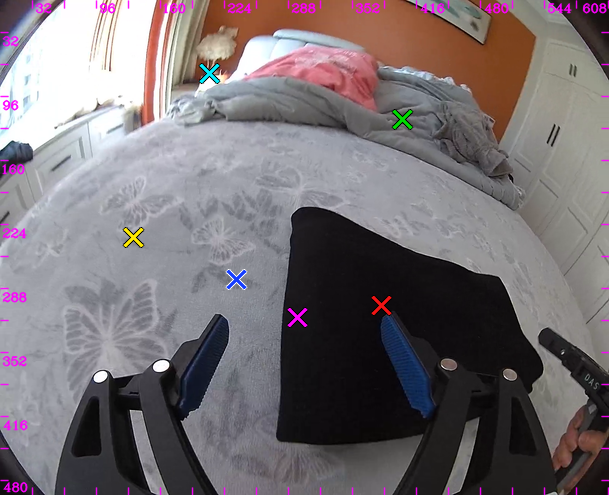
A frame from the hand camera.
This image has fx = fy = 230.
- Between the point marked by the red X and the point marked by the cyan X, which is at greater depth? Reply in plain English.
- I'd go with the point marked by the cyan X.
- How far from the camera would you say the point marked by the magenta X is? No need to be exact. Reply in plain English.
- 0.16 metres from the camera.
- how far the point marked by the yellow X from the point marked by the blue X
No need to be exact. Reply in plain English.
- It comes to 0.14 metres.
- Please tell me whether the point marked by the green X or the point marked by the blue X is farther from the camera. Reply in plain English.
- The farther one is the point marked by the green X.
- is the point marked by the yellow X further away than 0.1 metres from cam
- Yes.
